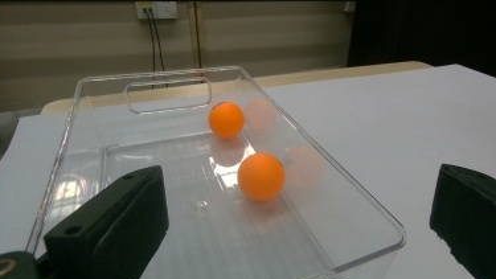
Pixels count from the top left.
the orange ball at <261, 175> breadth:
3.8 centimeters.
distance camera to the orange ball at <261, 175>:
22.8 centimeters.
